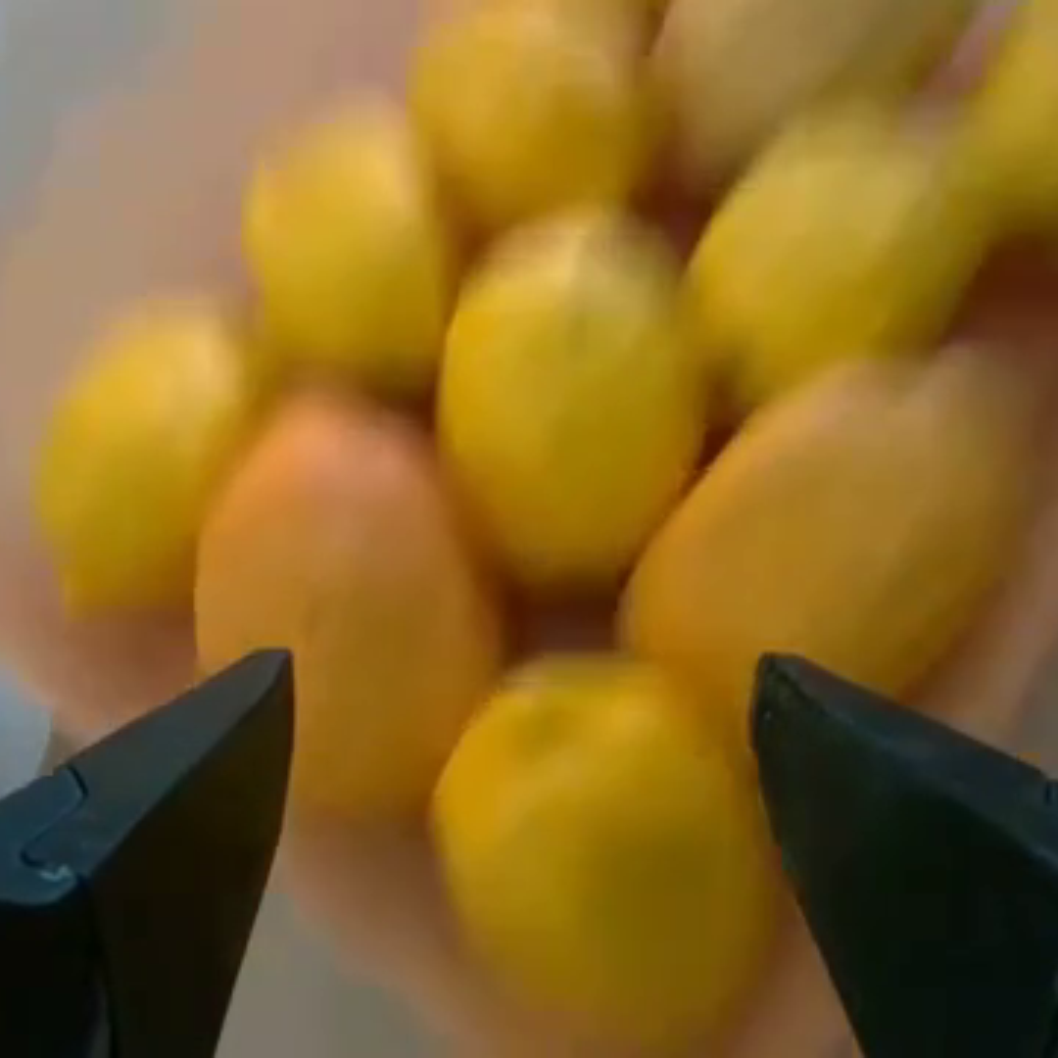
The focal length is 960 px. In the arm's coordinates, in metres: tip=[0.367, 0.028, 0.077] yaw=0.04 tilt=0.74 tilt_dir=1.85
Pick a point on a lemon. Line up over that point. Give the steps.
Lemon: at (601, 827)
Going straight down, the gripper lands at: (553, 744)
Gap right in the picture ≈ 0.007 m
Gap up in the picture ≈ -0.011 m
Picture right, in the arm's axes = (cos(yaw), sin(yaw)) = (cos(0.04), sin(0.04)) = (0.999, 0.040)
Picture up, in the arm's axes = (-sin(yaw), cos(yaw)) = (-0.040, 0.999)
Move = gap right * picture right + gap up * picture up = 0.007 * (0.999, 0.040) + (-0.011) * (-0.040, 0.999) = (0.007, -0.011) m
New position = tip + move = (0.367, 0.028) + (0.007, -0.011) = (0.374, 0.017) m
Length of the move = sqrt(0.007^2 + (-0.011)^2) = 0.013 m
Lined up to begin with (within 0.02 m)? 0.013 < 0.02, so yes
